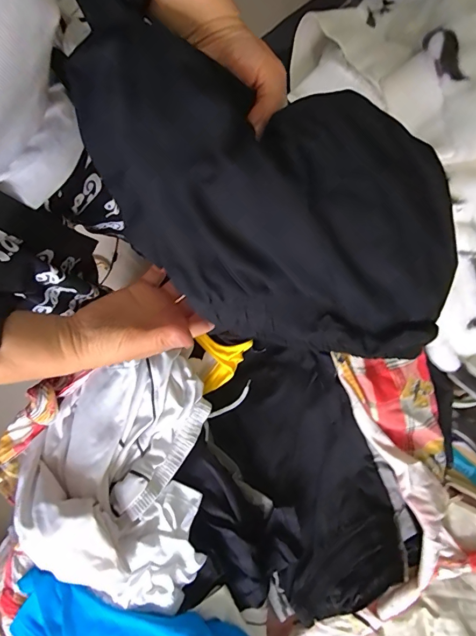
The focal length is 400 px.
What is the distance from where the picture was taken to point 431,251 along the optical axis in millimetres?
254

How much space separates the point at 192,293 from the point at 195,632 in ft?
1.531

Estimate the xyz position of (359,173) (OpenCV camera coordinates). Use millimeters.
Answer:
(75, -90, 239)

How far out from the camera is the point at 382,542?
1.814ft

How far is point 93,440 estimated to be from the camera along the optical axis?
0.564m

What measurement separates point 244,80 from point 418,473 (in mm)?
518

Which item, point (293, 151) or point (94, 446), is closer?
point (293, 151)

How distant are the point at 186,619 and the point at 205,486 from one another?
155 mm

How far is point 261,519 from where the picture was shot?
24.06 inches

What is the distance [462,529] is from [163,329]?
685mm

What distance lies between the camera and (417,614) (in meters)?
0.656

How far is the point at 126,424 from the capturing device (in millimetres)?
561

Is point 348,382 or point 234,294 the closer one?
point 234,294

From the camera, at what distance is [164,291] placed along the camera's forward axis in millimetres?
404

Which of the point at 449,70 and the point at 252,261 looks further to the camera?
the point at 449,70

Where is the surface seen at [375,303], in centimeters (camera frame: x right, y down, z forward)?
(8.9, -1.0, 25.1)

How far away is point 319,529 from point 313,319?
0.444 meters

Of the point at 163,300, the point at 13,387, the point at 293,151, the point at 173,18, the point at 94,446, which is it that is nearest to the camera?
the point at 293,151

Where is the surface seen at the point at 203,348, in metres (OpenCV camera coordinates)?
(-0.056, 0.048, 0.644)

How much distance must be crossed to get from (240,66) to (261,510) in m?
0.579

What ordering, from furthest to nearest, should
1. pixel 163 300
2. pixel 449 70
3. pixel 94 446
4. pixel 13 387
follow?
pixel 13 387 > pixel 94 446 > pixel 449 70 > pixel 163 300

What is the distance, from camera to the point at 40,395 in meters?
0.568

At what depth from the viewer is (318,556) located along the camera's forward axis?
0.583 meters
